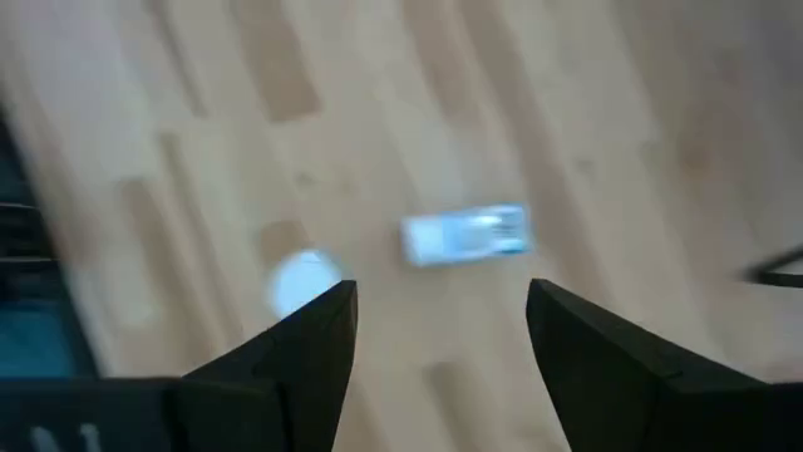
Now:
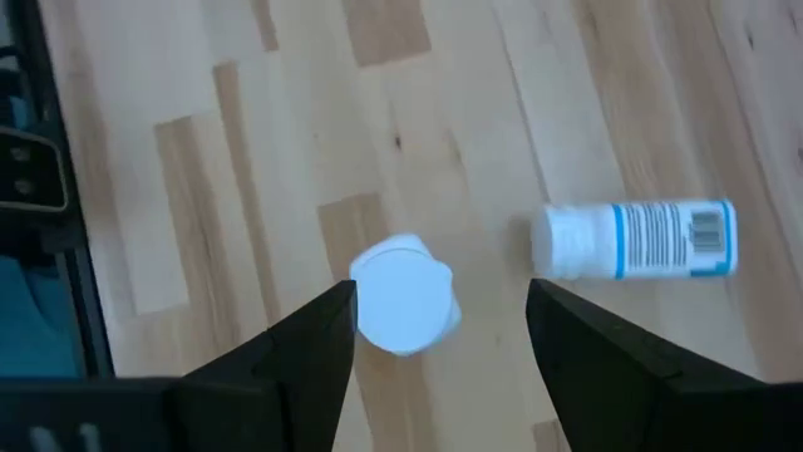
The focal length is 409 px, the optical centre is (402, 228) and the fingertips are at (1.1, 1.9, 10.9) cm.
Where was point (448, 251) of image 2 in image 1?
[349, 255]
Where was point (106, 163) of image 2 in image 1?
[79, 215]
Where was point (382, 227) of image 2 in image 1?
[299, 244]
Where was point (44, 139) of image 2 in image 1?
[30, 206]
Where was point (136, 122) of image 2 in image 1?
[99, 179]
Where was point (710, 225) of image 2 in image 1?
[510, 220]
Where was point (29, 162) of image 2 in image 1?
[25, 226]
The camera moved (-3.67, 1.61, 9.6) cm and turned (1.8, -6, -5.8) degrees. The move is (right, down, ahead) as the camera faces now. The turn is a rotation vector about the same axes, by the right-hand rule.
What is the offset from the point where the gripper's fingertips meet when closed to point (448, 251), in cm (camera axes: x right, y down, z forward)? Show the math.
Same point in image 1: (349, 255)
Lens distortion: small
Corrected for the turn = (349, 255) rotated by (-1.8, 6, 5.8) degrees = (389, 264)
Disparity in x = 389 - 448 = -59 px
Pixels from centre = 389 - 402 = -13 px
Depth = (focal length * move right - pixels from centre * move ahead) / disparity = (409 * (-3.67) - (-13) * 9.6) / (-59) = (-1501.03 - (-124.8)) / (-59) = -1376.23 / (-59) = 23.3 cm
Right of the camera = (x - centre x) * depth / focal length = (448 - 402) * 23.3 / 409 = 2.6 cm
Down from the camera = (y - centre y) * depth / focal length = (251 - 228) * 23.3 / 409 = 1.3 cm
Offset = (right, down, depth) - fingertips = (2.6, 1.3, 23.3) - (1.1, 1.9, 10.9) = (1.5, -0.6, 12.4) cm
Between the fingers? no
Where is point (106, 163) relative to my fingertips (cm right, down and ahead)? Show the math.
Same point in image 1: (79, 215)
Lens distortion: small
Corrected for the turn = (79, 215) rotated by (-1.8, 6, 5.8) degrees = (146, 200)
Disparity in x = 146 - 106 = 40 px
Pixels from centre = 146 - 402 = -256 px
Depth = (focal length * move right - pixels from centre * move ahead) / disparity = (409 * (-3.67) - (-256) * 9.6) / 40 = (-1501.03 - (-2457.6)) / 40 = 956.57 / 40 = 23.9 cm
Right of the camera ~ -17.6 cm
Down from the camera ~ -3.9 cm
Offset = (right, down, depth) - fingertips = (-17.6, -3.9, 23.9) - (1.1, 1.9, 10.9) = (-18.7, -5.8, 13.0) cm
Between the fingers? no
